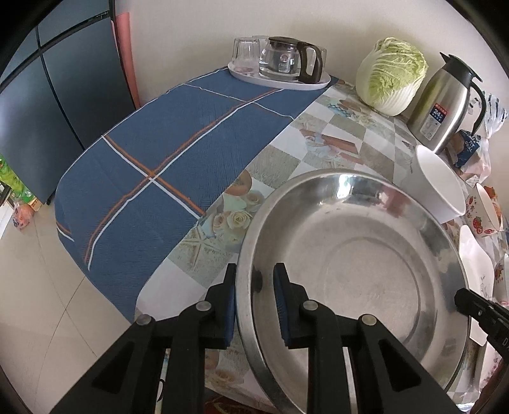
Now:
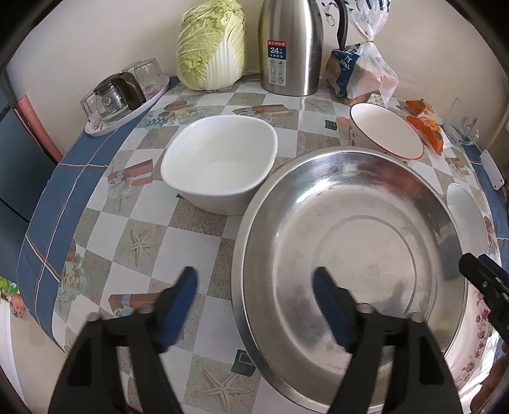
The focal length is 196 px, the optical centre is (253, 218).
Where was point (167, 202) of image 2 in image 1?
hidden
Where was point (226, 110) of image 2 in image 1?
[397, 138]
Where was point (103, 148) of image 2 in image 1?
[274, 99]
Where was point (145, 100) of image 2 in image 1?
[317, 81]
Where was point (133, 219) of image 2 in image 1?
hidden
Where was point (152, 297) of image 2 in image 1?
hidden
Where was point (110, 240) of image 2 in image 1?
hidden
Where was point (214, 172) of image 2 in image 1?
hidden
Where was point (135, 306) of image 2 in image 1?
hidden
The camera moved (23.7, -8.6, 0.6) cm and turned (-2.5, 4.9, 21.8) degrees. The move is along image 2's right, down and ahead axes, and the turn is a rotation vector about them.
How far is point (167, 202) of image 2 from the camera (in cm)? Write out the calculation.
In image 1: hidden, so can't triangulate
Depth ≈ 22.5 cm
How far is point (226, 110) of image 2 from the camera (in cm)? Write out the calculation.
In image 1: (397, 138)
Lens distortion: too large to triangulate
Depth ≈ 30.7 cm
